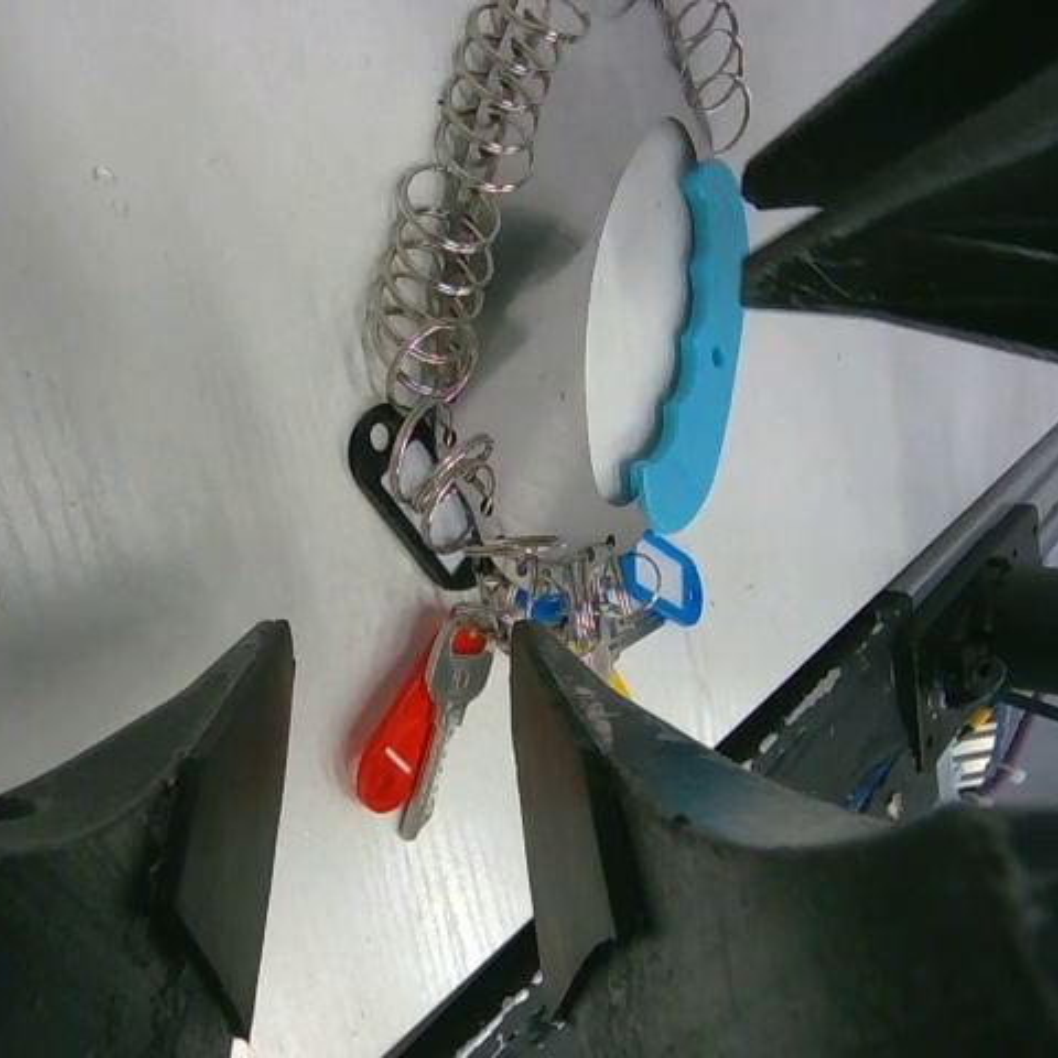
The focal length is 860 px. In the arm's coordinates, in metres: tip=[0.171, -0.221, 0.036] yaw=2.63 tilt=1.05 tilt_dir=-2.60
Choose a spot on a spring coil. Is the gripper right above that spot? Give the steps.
Spring coil: pixel (708, 31)
Where the gripper would land: (297, 621)
Offset right in the image: about 0.146 m
Offset up in the image: about 0.168 m
Image right, in the arm's axes = (cos(yaw), sin(yaw)) = (cos(2.63), sin(2.63)) = (-0.872, 0.490)
Image up, in the arm's axes = (-sin(yaw), cos(yaw)) = (-0.490, -0.872)
Move = offset right * image right + offset up * image up = 0.146 * (-0.872, 0.490) + 0.168 * (-0.490, -0.872) = (-0.210, -0.075) m
Goal = tip + move = (0.171, -0.221) + (-0.210, -0.075) = (-0.039, -0.296) m
Distance to move = sqrt((-0.210)^2 + (-0.075)^2) = 0.223 m
Lined up (within 0.02 m)? 0.223 >= 0.02, so no
